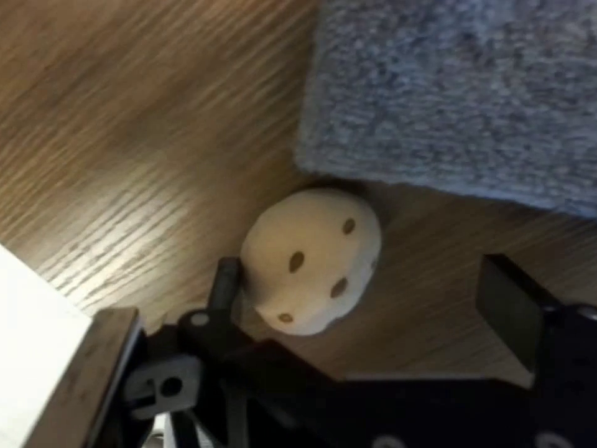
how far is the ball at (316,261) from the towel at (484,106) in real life 6.5 centimeters
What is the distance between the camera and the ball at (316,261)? 14.3 centimeters
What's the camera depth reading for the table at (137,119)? 15.4 centimeters
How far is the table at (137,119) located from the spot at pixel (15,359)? 142.8 centimeters
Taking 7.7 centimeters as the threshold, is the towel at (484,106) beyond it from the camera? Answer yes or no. yes
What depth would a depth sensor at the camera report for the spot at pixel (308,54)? 14.3 centimeters
